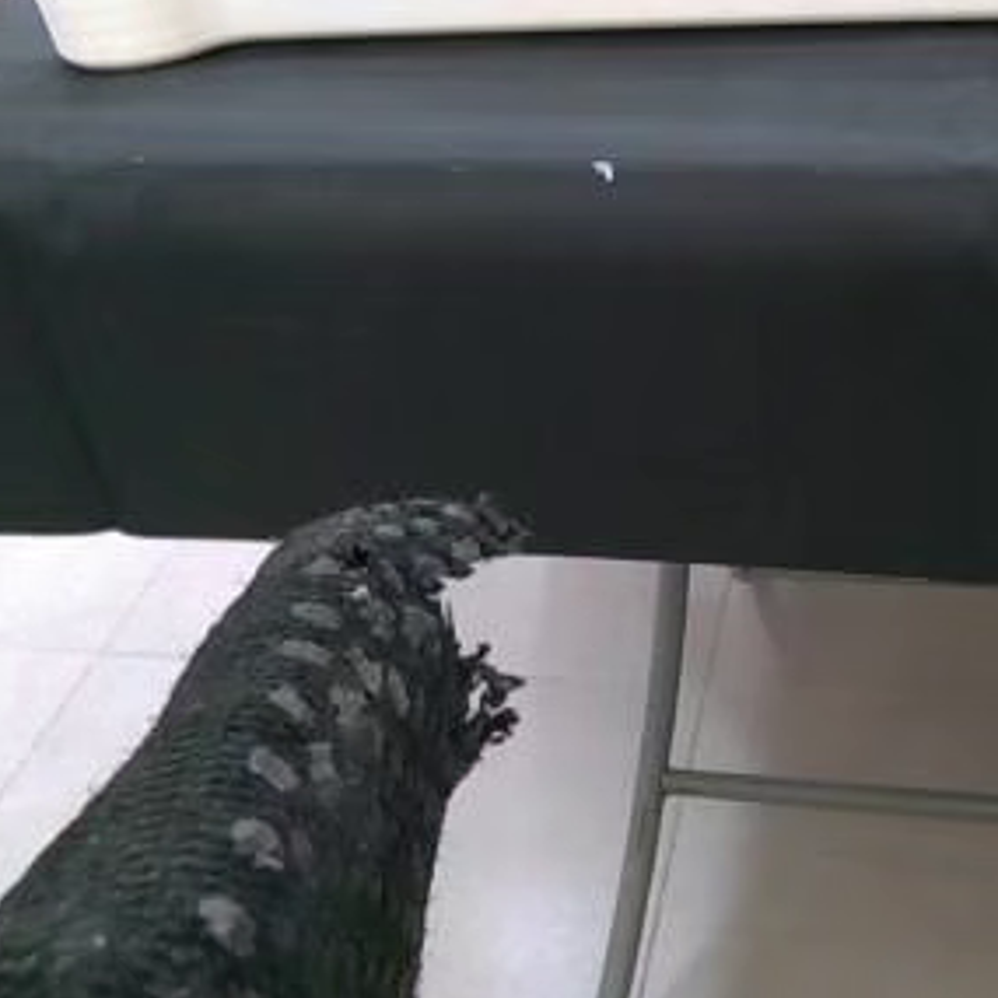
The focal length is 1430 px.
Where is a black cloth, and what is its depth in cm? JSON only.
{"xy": [856, 302], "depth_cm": 31.1}
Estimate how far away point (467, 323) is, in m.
0.33
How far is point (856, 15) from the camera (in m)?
0.36
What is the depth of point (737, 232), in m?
0.31
